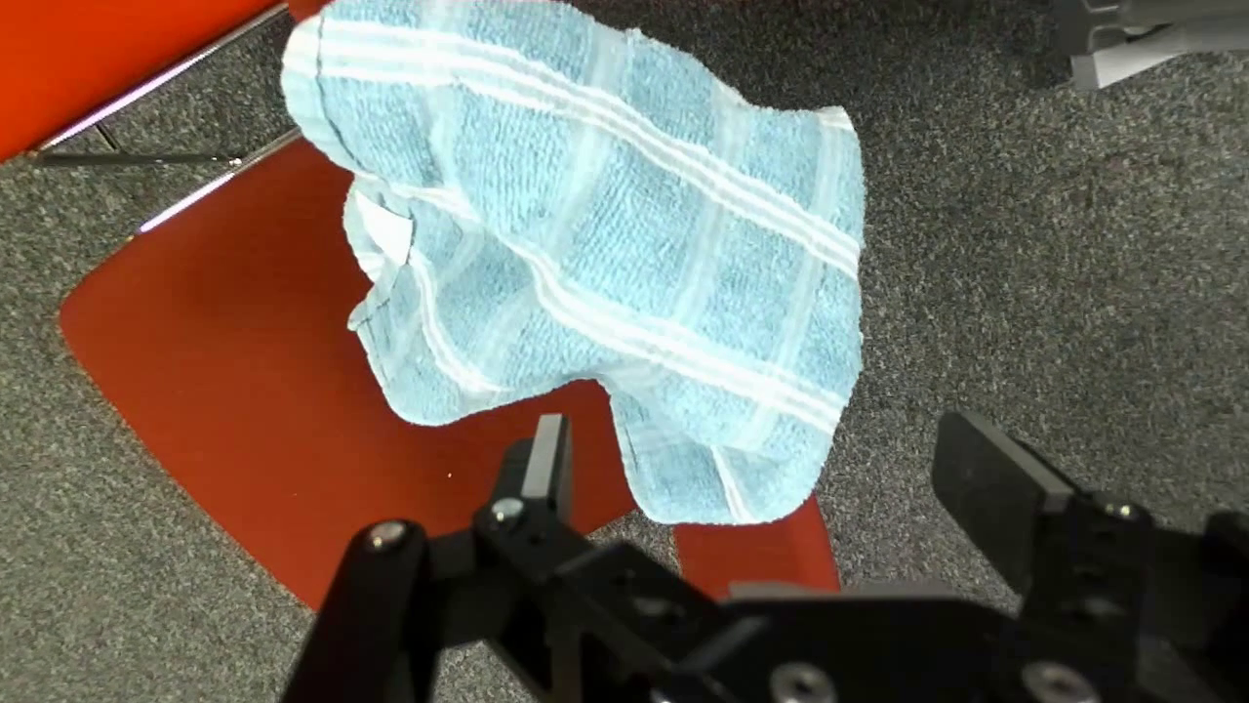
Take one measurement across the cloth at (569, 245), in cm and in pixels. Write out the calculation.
True size ≈ 20.4 cm
Edge pixels: (320, 149), (860, 358)
Size in pixels = √((860 − 320)² + (358 − 149)²) = 579 px
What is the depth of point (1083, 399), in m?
1.101
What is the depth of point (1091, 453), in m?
1.140
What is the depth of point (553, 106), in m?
0.191
